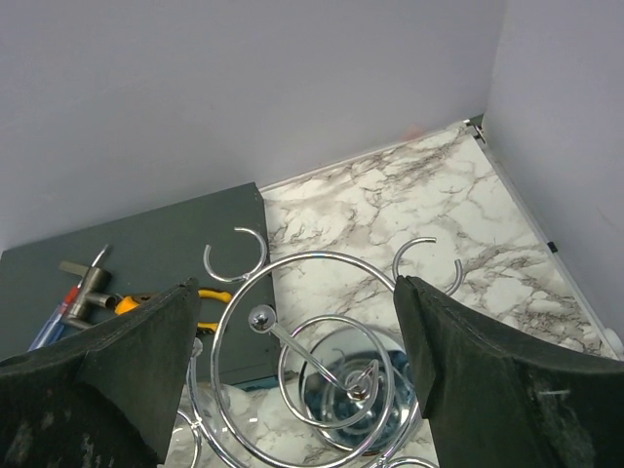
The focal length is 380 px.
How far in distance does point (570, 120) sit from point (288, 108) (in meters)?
0.337

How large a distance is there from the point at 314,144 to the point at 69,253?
416 mm

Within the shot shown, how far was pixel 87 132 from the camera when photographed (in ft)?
1.581

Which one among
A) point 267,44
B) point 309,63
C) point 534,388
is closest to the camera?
point 534,388

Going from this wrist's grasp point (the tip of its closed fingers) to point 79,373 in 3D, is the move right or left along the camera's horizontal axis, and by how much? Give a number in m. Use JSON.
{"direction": "left", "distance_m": 0.041}

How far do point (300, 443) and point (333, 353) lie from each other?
0.107 meters

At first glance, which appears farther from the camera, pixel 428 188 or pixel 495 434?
pixel 428 188

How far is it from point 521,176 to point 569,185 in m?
0.102

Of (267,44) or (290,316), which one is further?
(290,316)

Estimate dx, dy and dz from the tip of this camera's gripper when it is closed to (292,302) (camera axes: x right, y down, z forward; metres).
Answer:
(-0.024, 0.070, 0.371)

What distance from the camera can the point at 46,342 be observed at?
0.505 metres

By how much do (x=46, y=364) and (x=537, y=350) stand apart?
3.80 inches

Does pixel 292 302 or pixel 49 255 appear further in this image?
pixel 49 255

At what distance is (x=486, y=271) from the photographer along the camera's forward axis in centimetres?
48.3

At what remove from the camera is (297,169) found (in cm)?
61.7

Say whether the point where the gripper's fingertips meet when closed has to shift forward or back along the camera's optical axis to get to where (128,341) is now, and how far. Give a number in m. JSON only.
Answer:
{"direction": "back", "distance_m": 0.055}

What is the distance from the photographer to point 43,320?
1.767ft

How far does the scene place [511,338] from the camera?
0.085 metres

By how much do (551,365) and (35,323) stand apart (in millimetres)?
657

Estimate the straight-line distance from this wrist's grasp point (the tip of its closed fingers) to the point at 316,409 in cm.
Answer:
33.7

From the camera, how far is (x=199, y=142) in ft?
1.751

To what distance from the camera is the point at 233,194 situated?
576 millimetres

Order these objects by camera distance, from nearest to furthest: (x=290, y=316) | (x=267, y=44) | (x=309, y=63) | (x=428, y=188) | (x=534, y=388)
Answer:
(x=534, y=388) < (x=267, y=44) < (x=309, y=63) < (x=290, y=316) < (x=428, y=188)

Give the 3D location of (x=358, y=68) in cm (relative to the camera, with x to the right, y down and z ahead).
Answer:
(5.5, -21.6, 48.9)

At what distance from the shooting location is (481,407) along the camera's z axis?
0.265ft

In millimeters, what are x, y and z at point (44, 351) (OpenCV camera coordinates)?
(-60, 26, 84)

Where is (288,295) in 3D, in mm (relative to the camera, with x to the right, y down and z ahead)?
(-37, 81, 526)
